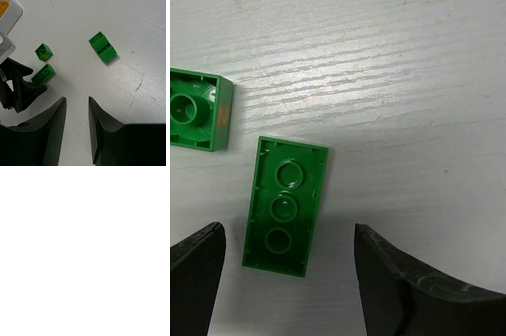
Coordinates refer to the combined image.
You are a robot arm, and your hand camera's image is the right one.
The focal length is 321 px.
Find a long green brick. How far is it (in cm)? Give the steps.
Location: (284, 206)
Edges: (272, 270), (294, 143)
Span in pixels = √((294 − 272)² + (270 − 143)²) = 129 px
Physical span ≈ 6.4 cm
Distance = focal length × physical span ÷ span in pixels = 321 × 6.4 ÷ 129 = 15.9 cm
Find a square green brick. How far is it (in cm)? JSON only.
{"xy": [186, 119], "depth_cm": 14.1}
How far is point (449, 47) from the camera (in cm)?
14.0
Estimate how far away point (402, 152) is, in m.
0.151
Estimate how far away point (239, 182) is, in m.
0.161
